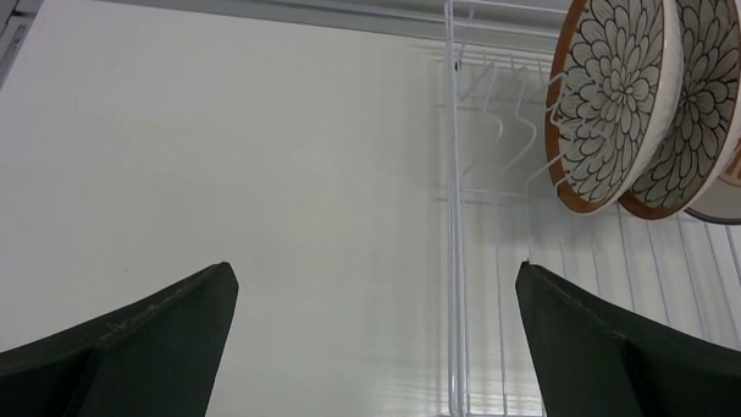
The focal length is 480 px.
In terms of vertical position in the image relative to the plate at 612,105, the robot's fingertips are further down.
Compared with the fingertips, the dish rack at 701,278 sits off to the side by 30 cm to the right.
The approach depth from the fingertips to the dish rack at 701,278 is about 16 cm.
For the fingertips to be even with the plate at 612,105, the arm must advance 23 cm.
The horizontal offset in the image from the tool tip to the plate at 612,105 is 18 cm to the right.
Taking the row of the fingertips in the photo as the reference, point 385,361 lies below it.
